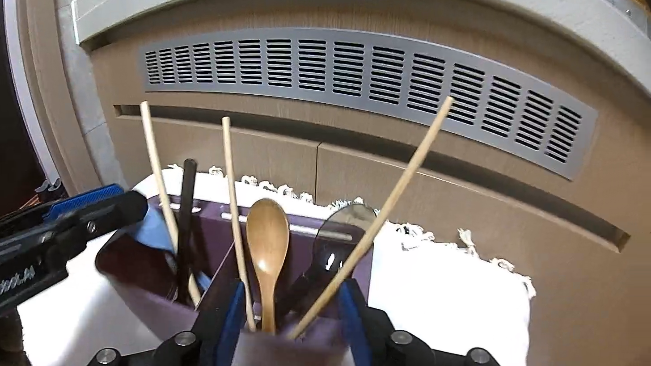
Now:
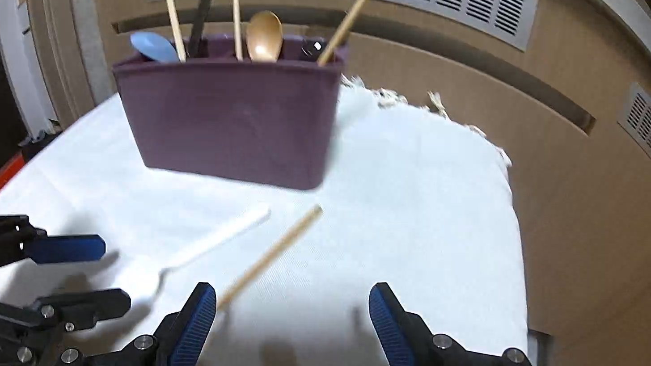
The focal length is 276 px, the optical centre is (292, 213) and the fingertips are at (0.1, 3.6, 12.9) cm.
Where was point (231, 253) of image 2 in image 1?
out of view
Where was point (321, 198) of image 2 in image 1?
out of view
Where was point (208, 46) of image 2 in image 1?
[202, 226]
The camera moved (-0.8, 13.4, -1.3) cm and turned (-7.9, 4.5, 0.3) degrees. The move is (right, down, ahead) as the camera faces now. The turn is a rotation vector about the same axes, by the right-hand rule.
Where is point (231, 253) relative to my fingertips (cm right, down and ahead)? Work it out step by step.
Match in image 1: out of view, so can't triangulate
Estimated depth ≈ 18.1 cm
Right of the camera = (x - centre x) × depth / focal length = (231 - 292) × 18.1 / 276 = -4.0 cm
Down from the camera = (y - centre y) × depth / focal length = (253 - 213) × 18.1 / 276 = 2.6 cm
From the fingertips = (right, down, depth) - fingertips = (-4.0, 2.6, 18.1) - (0.1, 3.6, 12.9) = (-4.1, -1.0, 5.2) cm
If I closed now, would that point be between the fingertips? no
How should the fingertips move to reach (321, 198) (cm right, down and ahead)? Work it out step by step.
Match in image 1: out of view, so can't triangulate
Estimated depth ≈ 21.7 cm
Right of the camera = (x - centre x) × depth / focal length = (321 - 292) × 21.7 / 276 = 2.3 cm
Down from the camera = (y - centre y) × depth / focal length = (198 - 213) × 21.7 / 276 = -1.2 cm
From the fingertips = (right, down, depth) - fingertips = (2.3, -1.2, 21.7) - (0.1, 3.6, 12.9) = (2.2, -4.8, 8.8) cm
If I closed now, would that point be between the fingertips? no
